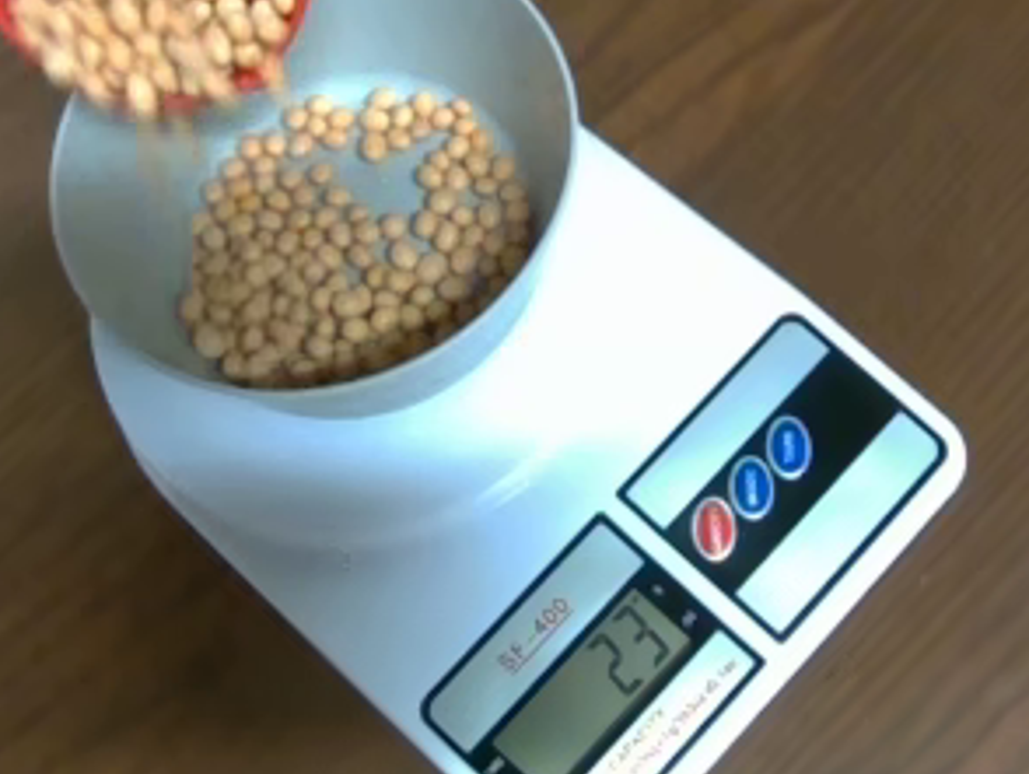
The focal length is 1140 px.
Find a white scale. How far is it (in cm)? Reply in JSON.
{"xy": [572, 548], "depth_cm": 28.6}
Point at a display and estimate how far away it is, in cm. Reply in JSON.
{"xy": [603, 681], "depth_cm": 28.0}
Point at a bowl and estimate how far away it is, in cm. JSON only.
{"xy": [425, 22], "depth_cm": 28.0}
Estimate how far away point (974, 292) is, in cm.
31.6
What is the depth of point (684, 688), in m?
0.28
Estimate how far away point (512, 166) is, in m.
0.29
